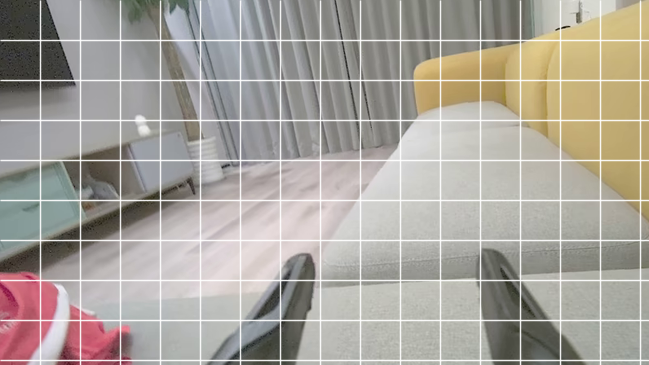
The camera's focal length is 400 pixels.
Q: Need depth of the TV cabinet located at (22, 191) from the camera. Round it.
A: It's 2.1 meters away.
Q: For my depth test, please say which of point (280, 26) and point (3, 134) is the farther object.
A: Point (280, 26), by depth.
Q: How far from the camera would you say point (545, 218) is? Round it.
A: Maybe 0.6 meters.
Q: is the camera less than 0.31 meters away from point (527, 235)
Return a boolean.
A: False
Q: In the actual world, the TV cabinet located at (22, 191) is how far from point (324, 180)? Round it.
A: It's about 1.6 meters.
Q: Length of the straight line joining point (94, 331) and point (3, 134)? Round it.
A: Close to 2.5 meters.
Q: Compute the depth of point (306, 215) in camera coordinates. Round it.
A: The camera is 2.1 meters from point (306, 215).
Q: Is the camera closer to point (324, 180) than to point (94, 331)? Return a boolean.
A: False
